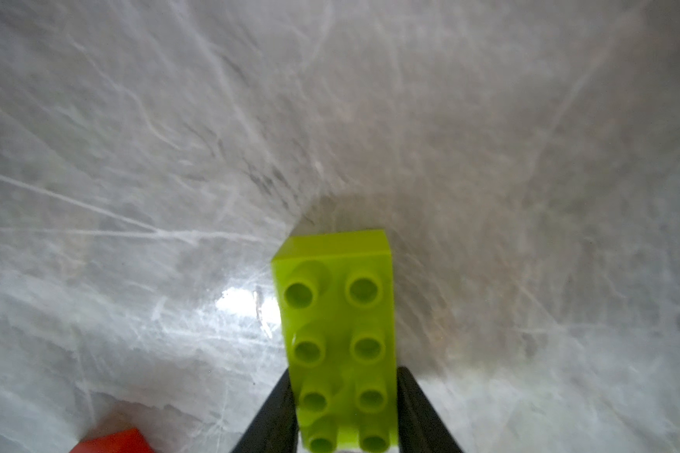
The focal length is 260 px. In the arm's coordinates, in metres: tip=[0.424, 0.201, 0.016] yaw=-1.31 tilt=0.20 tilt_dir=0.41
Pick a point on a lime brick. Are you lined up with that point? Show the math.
Lime brick: pixel (351, 370)
Where the gripper would land: (347, 381)
Error right in the picture ~ 0.001 m
Error up in the picture ~ 0.017 m
Picture right, in the arm's axes = (cos(yaw), sin(yaw)) = (cos(-1.31), sin(-1.31)) = (0.258, -0.966)
Picture up, in the arm's axes = (-sin(yaw), cos(yaw)) = (0.966, 0.258)
Move = error right * picture right + error up * picture up = 0.001 * (0.258, -0.966) + 0.017 * (0.966, 0.258) = (0.017, 0.003) m
New position = tip + move = (0.424, 0.201) + (0.017, 0.003) = (0.441, 0.204) m
Distance to move = sqrt(0.017**2 + 0.003**2) = 0.017 m
Lined up (within 0.02 m)? 0.017 < 0.02, so yes
